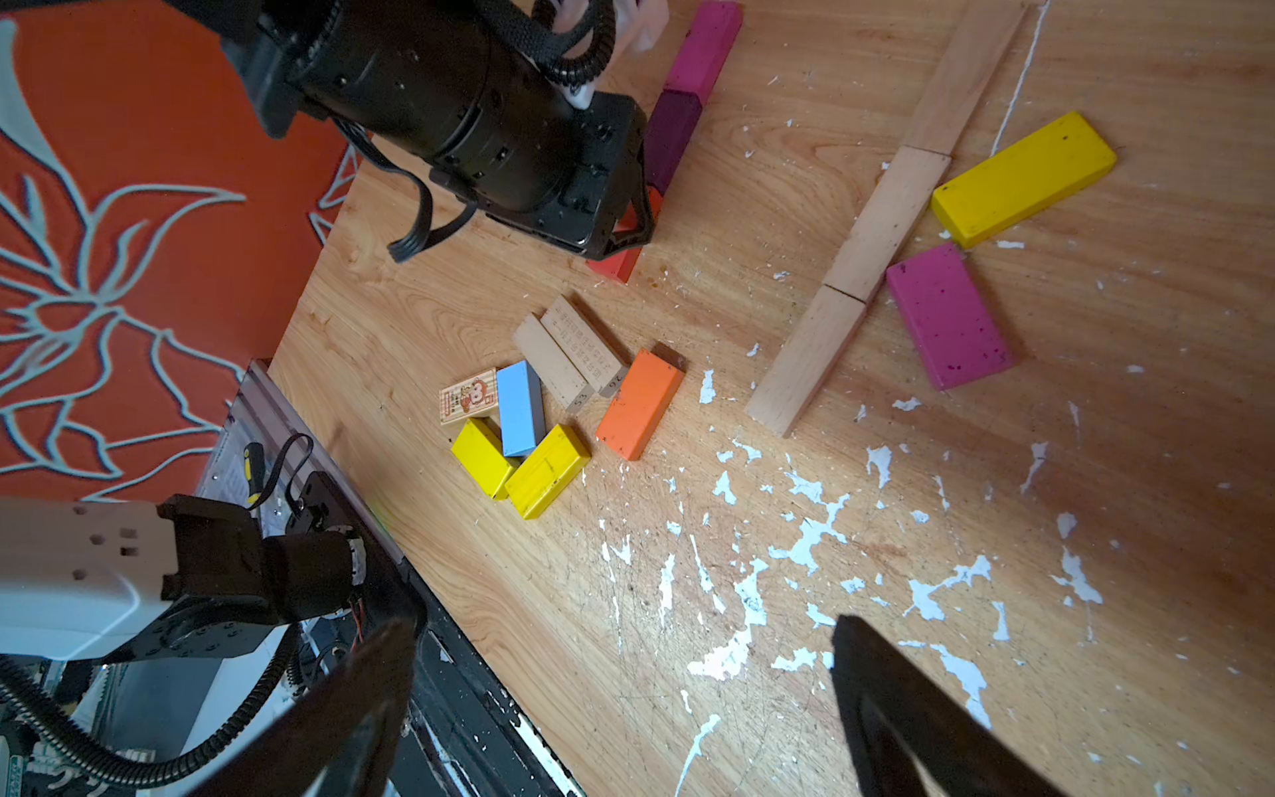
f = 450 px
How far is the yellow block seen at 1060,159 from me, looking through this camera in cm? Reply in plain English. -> The depth is 19.9 centimetres.
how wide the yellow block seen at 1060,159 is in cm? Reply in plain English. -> My estimate is 3.1 centimetres.
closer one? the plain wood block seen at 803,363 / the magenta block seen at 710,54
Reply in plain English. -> The plain wood block, it seems.
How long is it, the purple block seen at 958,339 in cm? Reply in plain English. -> Estimated 6.1 centimetres.
